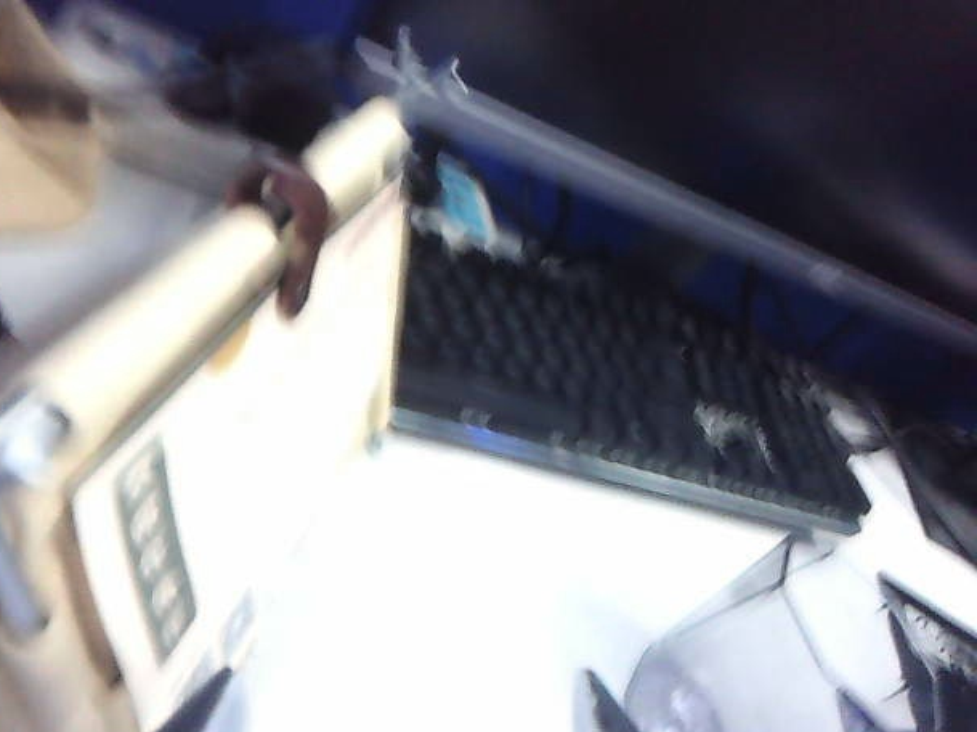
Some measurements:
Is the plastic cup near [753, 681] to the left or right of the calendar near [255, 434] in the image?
Right.
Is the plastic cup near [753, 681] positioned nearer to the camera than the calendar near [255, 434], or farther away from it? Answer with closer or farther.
Farther.
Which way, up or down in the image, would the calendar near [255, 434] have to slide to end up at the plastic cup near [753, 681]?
Down.
